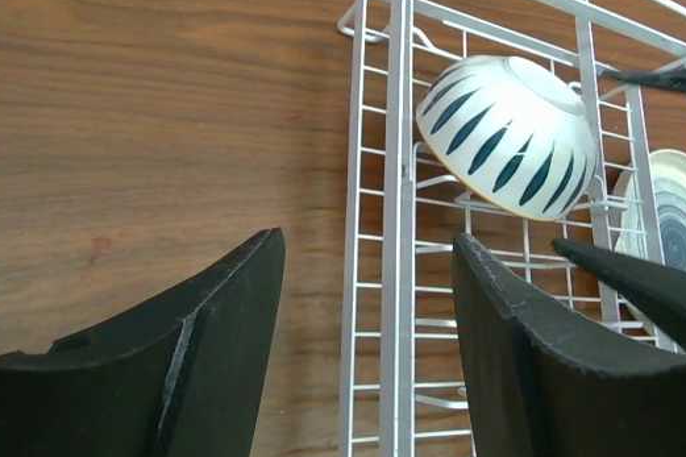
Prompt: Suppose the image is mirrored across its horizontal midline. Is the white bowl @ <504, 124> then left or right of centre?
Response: right

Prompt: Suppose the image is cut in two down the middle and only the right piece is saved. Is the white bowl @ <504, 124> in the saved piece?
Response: yes

